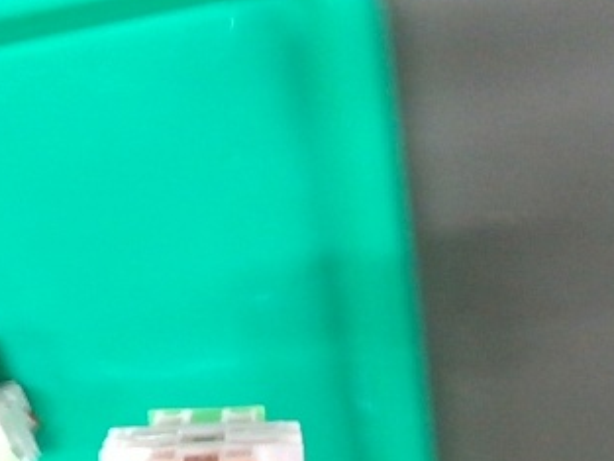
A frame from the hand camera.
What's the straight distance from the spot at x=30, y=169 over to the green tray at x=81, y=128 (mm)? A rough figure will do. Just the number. 27
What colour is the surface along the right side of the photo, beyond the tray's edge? The surface on the right is dark grey.
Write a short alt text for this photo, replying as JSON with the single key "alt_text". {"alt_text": "Blurry close-up of a smooth tray on a plain surface, with pale objects partly visible at the bottom edge."}
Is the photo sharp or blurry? The photo is blurry, with soft edges and little fine detail.
